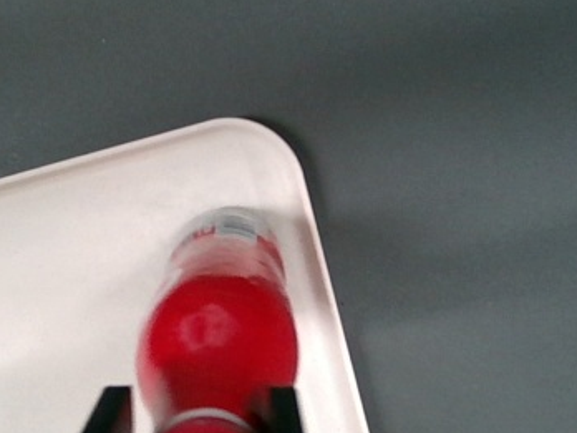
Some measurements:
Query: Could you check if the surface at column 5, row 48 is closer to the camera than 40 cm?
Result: yes
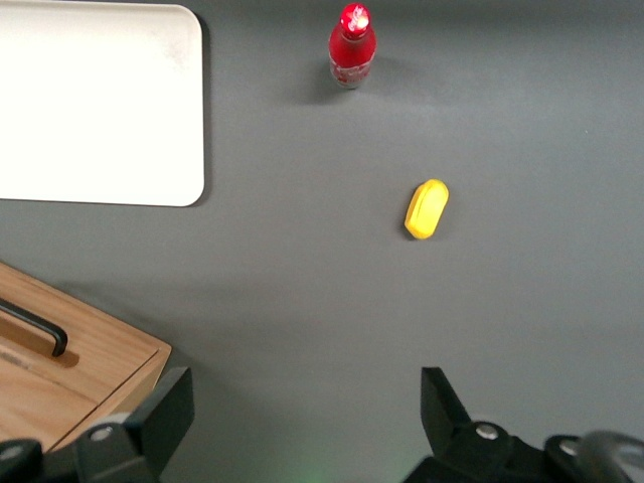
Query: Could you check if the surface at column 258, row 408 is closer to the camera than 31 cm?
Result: no
